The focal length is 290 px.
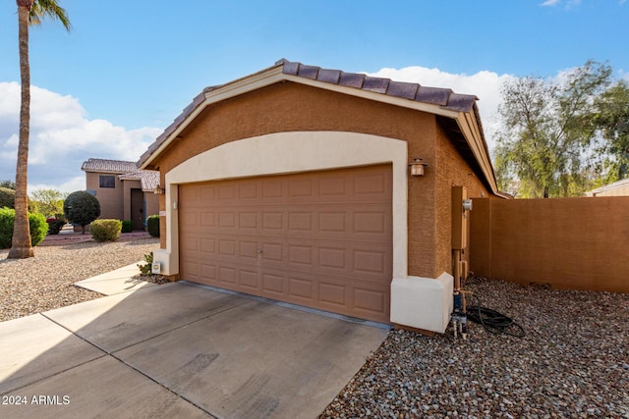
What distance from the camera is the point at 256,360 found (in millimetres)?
3758

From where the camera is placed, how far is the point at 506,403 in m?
2.85

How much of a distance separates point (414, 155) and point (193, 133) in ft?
18.5

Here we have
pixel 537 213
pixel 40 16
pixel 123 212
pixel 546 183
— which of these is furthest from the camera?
pixel 123 212

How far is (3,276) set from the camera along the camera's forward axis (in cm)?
853

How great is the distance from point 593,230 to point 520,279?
6.36 ft

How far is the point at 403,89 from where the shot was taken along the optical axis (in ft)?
14.3

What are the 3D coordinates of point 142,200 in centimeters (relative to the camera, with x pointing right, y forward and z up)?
(-1431, 2433, 73)

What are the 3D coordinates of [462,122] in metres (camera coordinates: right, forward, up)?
(2.28, 4.51, 1.35)

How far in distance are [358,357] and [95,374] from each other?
315 centimetres

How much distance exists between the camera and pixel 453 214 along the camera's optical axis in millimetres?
5398

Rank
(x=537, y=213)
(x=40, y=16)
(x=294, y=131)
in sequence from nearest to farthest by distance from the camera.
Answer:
1. (x=294, y=131)
2. (x=537, y=213)
3. (x=40, y=16)

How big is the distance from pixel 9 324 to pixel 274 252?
15.3 ft

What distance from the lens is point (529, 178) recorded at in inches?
754

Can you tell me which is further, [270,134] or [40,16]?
[40,16]

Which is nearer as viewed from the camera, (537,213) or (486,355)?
(486,355)

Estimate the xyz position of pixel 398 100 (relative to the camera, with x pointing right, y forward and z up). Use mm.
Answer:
(1258, 4391, 1633)

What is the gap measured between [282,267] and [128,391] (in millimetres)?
3319

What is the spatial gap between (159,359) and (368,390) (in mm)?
2662

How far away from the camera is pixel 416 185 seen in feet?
14.8

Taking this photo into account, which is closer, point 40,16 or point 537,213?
point 537,213

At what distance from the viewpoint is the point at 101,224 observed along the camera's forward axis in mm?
15992

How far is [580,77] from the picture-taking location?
56.4 ft
